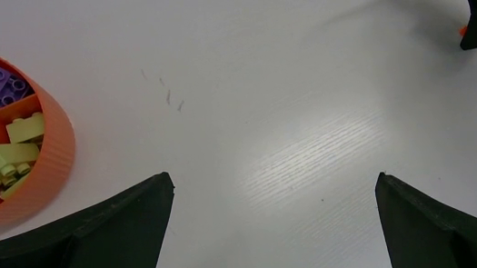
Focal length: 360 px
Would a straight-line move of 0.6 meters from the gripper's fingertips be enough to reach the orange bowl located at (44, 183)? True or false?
true
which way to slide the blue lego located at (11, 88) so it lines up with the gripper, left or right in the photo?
right
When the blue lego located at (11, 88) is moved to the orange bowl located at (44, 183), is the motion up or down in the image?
down
